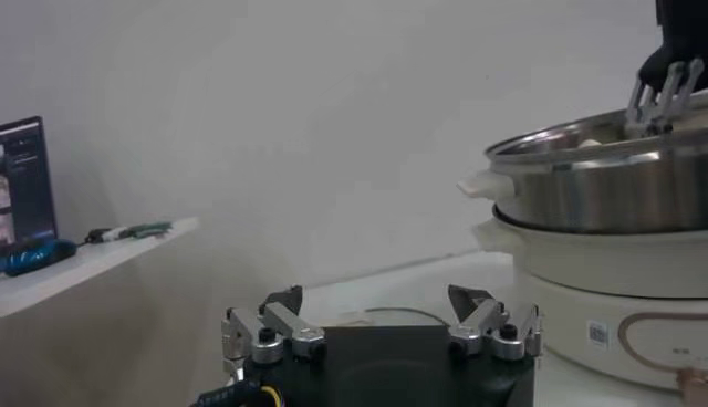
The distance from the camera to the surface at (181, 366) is 84 centimeters.
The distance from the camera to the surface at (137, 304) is 82 centimeters.
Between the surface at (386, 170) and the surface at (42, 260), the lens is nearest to the surface at (42, 260).
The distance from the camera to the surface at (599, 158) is 27 centimeters.
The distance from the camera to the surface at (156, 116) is 74 centimeters.
